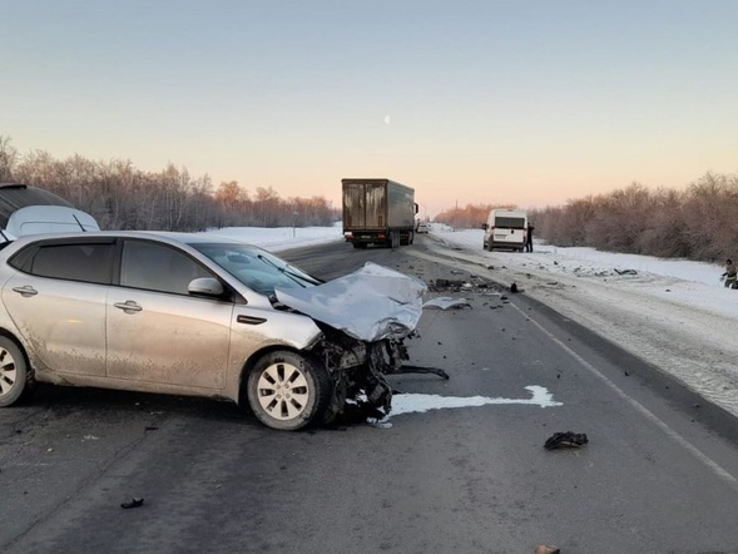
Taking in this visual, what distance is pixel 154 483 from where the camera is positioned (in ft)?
14.6

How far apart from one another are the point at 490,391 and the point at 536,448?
1.86m

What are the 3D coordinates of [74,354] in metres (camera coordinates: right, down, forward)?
(-2.71, 0.72, 5.93)

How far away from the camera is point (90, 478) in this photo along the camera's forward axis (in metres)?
4.53

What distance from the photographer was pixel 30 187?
333 inches

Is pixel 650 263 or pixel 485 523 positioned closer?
pixel 485 523

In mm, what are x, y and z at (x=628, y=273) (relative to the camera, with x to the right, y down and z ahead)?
(11580, -134, 27557)

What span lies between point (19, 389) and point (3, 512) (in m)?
2.41

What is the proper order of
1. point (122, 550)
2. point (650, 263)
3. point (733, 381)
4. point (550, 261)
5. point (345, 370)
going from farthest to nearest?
point (650, 263)
point (550, 261)
point (733, 381)
point (345, 370)
point (122, 550)

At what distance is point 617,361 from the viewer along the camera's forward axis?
8.68 metres

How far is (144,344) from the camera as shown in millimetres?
5695

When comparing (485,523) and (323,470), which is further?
(323,470)

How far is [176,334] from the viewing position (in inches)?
221

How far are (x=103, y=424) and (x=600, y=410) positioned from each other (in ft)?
15.6

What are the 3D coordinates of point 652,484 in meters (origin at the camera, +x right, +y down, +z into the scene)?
(2.02, 1.48, 4.35)

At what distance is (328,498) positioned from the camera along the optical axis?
4169mm

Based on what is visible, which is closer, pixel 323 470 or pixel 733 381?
pixel 323 470

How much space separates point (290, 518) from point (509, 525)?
1.35 m

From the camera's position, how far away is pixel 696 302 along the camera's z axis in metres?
17.1

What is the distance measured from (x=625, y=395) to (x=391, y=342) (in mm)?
2729

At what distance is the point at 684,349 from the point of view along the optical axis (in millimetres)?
9710

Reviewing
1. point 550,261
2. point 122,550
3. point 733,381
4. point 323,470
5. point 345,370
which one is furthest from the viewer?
point 550,261

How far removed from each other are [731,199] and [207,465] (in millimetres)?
46602
